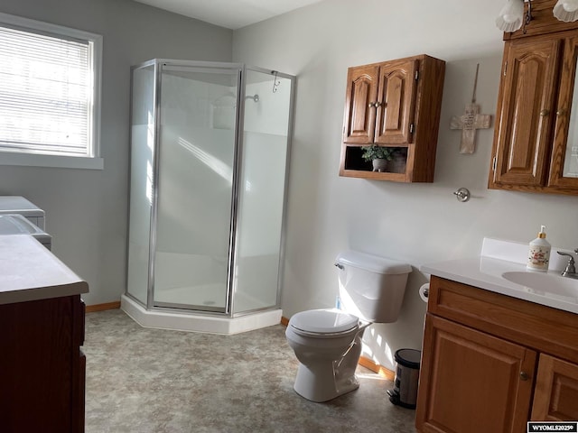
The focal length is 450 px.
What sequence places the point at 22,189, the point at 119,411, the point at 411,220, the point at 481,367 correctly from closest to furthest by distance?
the point at 481,367
the point at 119,411
the point at 411,220
the point at 22,189

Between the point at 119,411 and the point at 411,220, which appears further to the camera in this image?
the point at 411,220

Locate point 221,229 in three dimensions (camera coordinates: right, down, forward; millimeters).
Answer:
(-504, 98, 3393)

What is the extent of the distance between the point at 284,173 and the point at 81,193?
1.55 m

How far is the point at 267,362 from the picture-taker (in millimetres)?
2932

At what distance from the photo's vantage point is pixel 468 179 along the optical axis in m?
2.42

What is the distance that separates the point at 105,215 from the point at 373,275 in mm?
2211

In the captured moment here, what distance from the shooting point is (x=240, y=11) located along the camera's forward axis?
356cm

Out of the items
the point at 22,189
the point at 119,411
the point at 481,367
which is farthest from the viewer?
the point at 22,189

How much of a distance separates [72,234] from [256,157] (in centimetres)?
153

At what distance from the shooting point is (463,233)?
2.45 meters

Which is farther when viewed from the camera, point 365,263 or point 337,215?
point 337,215

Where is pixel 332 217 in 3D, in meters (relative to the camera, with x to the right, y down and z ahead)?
(0.31, 0.01, 3.19)

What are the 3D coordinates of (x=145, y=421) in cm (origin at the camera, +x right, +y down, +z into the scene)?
(-70, 100, 220)

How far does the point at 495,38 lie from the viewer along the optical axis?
7.48 feet

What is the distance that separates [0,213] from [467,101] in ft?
8.41

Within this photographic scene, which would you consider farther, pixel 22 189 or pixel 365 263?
pixel 22 189

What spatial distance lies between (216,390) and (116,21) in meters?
2.79

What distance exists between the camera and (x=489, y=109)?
2.32 m

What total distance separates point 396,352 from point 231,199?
61.0 inches

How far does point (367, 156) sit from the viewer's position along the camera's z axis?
266cm

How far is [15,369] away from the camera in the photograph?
1.23 m

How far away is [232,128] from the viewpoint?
326cm
